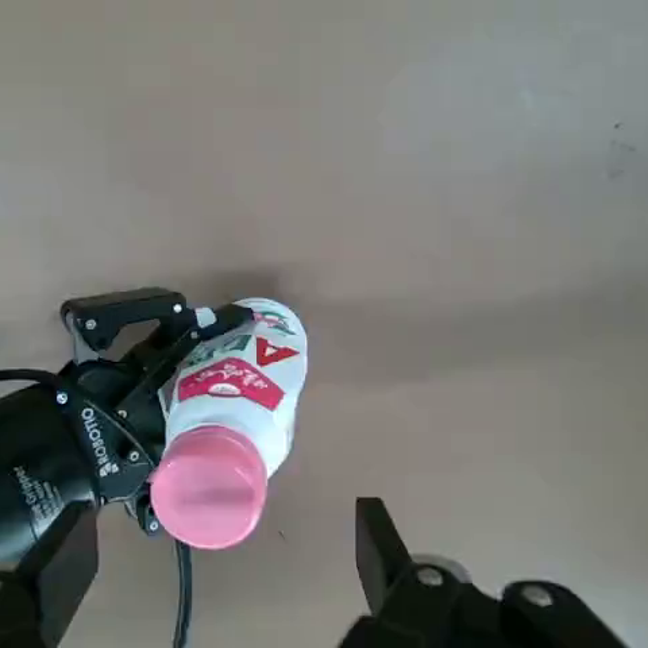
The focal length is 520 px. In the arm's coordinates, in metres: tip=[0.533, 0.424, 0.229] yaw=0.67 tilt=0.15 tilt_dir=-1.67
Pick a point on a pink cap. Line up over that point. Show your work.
Pink cap: at (209, 489)
Going straight down, the gripper lands at: (242, 466)
Offset right in the picture ≈ -0.011 m
Offset up in the picture ≈ -0.008 m
Picture right, in the arm's axes = (cos(yaw), sin(yaw)) = (cos(0.67), sin(0.67)) = (0.784, 0.621)
Picture up, in the arm's axes = (-sin(yaw), cos(yaw)) = (-0.621, 0.784)
Move = offset right × picture right + offset up × picture up = -0.011 × (0.784, 0.621) + (-0.008) × (-0.621, 0.784) = (-0.004, -0.013) m
New position = tip + move = (0.533, 0.424) + (-0.004, -0.013) = (0.529, 0.411) m
Distance to move = √((-0.004)² + (-0.013)²) = 0.014 m
Lined up before moving (within 0.02 m)? 0.014 < 0.02, so yes
